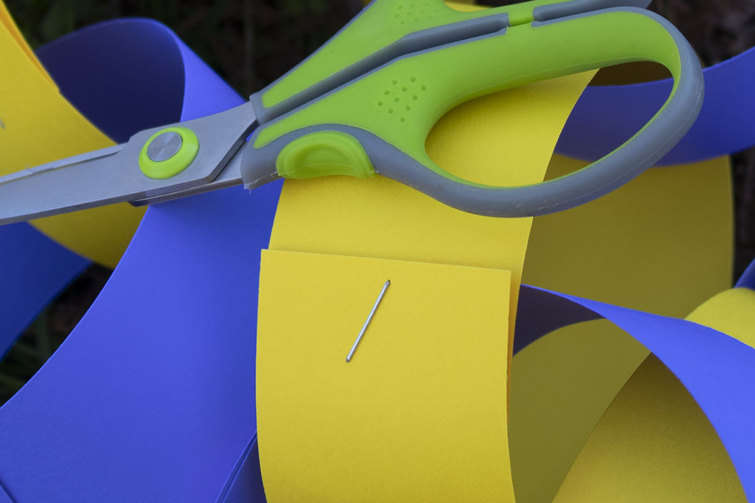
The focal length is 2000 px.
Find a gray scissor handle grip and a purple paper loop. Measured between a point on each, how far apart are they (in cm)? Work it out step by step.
Gray scissor handle grip: at (546, 189), depth ≈ 44.6 cm
Purple paper loop: at (90, 397), depth ≈ 47.7 cm
Gap in the image plane ≈ 11.8 cm
Depth gap = 47.7 − 44.6 = 3.1 cm
Distance = √(gap in the image plane² + depth gap²) = √(11.8² + 3.1²) = 12.2 cm
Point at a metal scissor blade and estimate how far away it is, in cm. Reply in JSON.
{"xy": [66, 184], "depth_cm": 48.8}
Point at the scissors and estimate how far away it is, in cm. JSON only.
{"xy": [385, 88], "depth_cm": 47.8}
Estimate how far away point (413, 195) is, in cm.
47.1
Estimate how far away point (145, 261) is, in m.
0.485
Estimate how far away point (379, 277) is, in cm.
46.1
